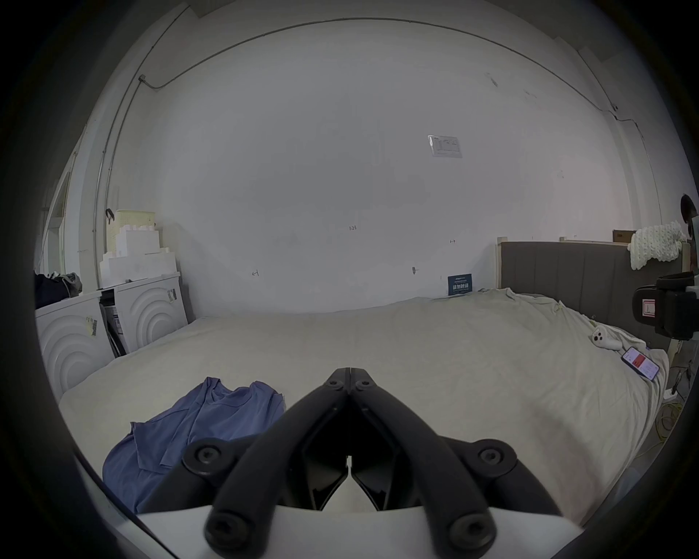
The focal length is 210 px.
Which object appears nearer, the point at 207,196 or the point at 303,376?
the point at 303,376

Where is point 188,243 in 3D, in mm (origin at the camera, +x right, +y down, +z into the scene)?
(-1191, -271, 1199)

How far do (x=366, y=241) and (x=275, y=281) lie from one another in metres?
0.604

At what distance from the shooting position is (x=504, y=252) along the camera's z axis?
1.026 meters

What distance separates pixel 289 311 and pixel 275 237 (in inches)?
18.39

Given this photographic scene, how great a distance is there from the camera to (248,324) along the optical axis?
39.39 inches

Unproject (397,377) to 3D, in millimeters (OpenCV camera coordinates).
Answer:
(121, 248, 482)

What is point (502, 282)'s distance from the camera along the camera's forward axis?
1.050 m

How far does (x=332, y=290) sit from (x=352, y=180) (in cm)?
66.4

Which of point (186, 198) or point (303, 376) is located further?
point (186, 198)

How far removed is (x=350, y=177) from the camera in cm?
112.0

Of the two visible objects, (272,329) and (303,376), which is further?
(272,329)

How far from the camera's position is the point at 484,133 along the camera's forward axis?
1.027m

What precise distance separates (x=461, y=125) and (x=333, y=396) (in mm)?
1663

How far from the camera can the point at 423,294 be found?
3.982 feet

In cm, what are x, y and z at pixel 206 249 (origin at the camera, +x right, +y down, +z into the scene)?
(-100.1, -21.1, 120.4)

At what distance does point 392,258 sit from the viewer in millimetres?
1189

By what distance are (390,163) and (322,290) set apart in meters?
0.872

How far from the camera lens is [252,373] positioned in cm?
53.5

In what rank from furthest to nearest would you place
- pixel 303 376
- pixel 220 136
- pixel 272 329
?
pixel 220 136 > pixel 272 329 > pixel 303 376

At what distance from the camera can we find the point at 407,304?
3.604ft

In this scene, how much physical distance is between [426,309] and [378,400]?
0.958m

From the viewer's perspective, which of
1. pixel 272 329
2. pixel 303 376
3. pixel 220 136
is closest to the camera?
pixel 303 376
